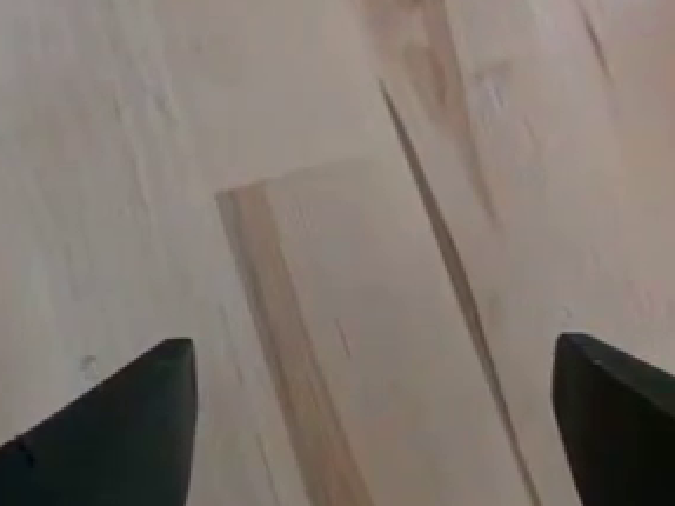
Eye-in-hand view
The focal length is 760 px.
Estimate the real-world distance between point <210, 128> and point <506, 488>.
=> 0.098 m.
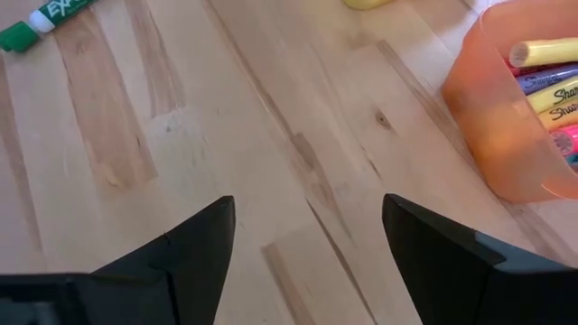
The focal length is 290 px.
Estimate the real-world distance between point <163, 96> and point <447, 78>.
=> 0.228 m.
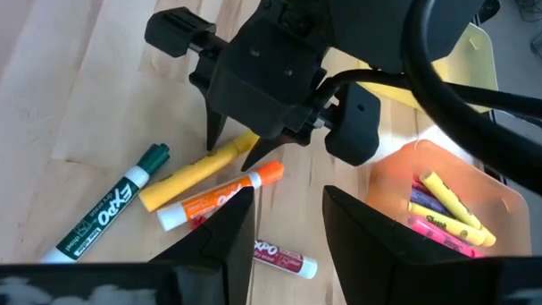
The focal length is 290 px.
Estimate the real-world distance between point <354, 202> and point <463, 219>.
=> 0.328 m.
